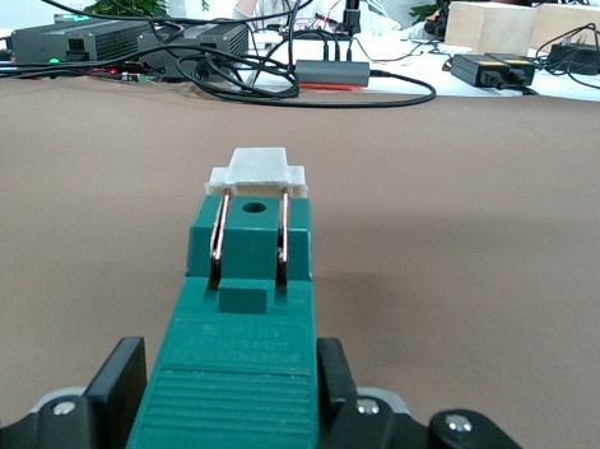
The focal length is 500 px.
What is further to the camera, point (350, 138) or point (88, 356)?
point (350, 138)

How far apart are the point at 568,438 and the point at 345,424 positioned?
84mm

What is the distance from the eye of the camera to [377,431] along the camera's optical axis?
10.9 centimetres

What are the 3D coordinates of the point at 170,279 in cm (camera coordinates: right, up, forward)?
(-5.8, -2.4, 21.8)

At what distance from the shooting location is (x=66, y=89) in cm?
54.9

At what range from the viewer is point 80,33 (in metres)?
0.632

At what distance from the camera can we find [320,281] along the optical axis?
0.222 metres

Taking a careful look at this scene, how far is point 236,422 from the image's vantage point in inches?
4.53

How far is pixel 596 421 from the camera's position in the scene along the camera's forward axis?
0.526ft

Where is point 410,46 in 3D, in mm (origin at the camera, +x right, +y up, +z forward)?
(232, 375, 1032)

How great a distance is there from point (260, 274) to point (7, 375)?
0.302 ft

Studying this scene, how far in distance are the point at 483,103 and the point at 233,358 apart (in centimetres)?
50.3

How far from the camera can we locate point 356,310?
20.5cm

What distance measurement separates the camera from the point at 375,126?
1.484ft

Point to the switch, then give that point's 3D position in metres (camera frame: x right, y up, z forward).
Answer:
(240, 308), at (-0.018, -0.025, 0.149)

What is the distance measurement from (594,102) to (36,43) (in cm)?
70.5

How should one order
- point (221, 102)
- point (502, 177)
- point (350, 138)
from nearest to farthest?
point (502, 177) < point (350, 138) < point (221, 102)

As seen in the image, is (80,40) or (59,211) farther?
(80,40)
